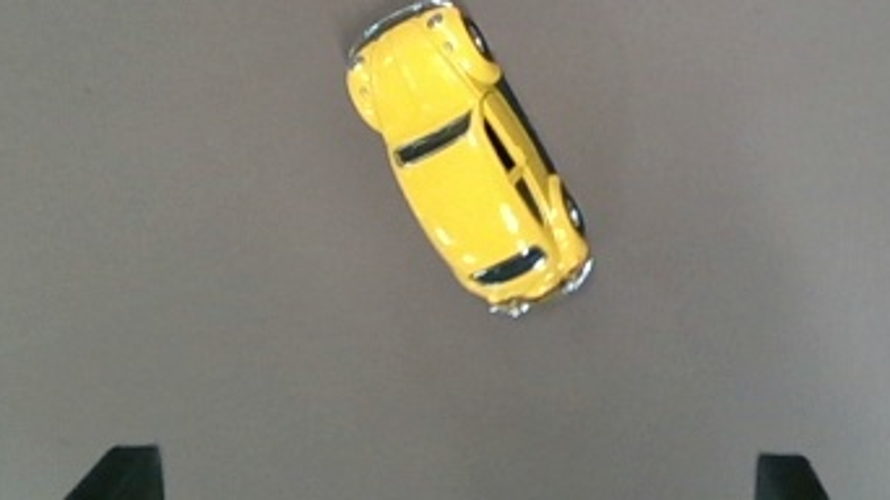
Within 38 mm, is the end effector aimed at the car? Answer: Yes.
From the tips of the fingers, how far forward along the approach axis is the car? Answer: Approx. 158 mm.
